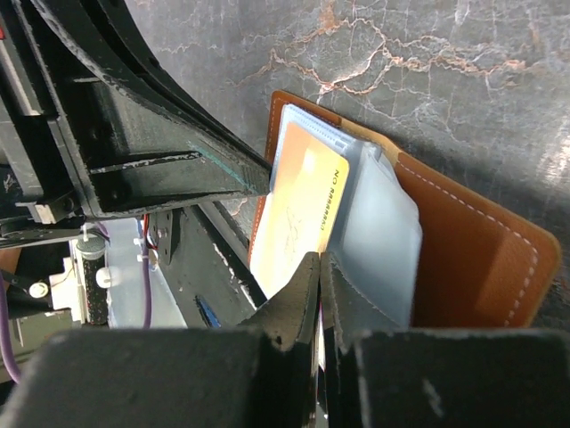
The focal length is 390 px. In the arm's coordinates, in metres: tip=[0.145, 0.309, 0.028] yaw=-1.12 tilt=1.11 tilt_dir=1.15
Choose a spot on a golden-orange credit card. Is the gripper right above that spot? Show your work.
Golden-orange credit card: pixel (303, 201)
Spot straight below the gripper: (358, 252)
Error right in the image ≈ -0.017 m
Error up in the image ≈ 0.022 m
Image right, in the arm's axes = (cos(yaw), sin(yaw)) = (cos(-1.12), sin(-1.12)) = (0.436, -0.900)
Image up, in the arm's axes = (-sin(yaw), cos(yaw)) = (0.900, 0.436)
Move = error right × image right + error up × image up = -0.017 × (0.436, -0.900) + 0.022 × (0.900, 0.436) = (0.012, 0.025) m
Target = tip + move = (0.145, 0.309) + (0.012, 0.025) = (0.157, 0.334) m
Length of the move = √(0.012² + 0.025²) = 0.028 m
Lined up (within 0.02 m)? 0.028 ≥ 0.02, so no
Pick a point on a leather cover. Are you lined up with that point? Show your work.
Leather cover: pixel (490, 254)
Spot straight below the gripper: (358, 252)
Error right in the image ≈ 0.062 m
Error up in the image ≈ 0.012 m
Image right, in the arm's axes = (cos(yaw), sin(yaw)) = (cos(-1.12), sin(-1.12)) = (0.436, -0.900)
Image up, in the arm's axes = (-sin(yaw), cos(yaw)) = (0.900, 0.436)
Move = error right × image right + error up × image up = 0.062 × (0.436, -0.900) + 0.012 × (0.900, 0.436) = (0.038, -0.051) m
Target = tip + move = (0.145, 0.309) + (0.038, -0.051) = (0.183, 0.258) m
Length of the move = √(0.038² + (-0.051)²) = 0.064 m
Lined up (within 0.02 m)? 0.064 ≥ 0.02, so no
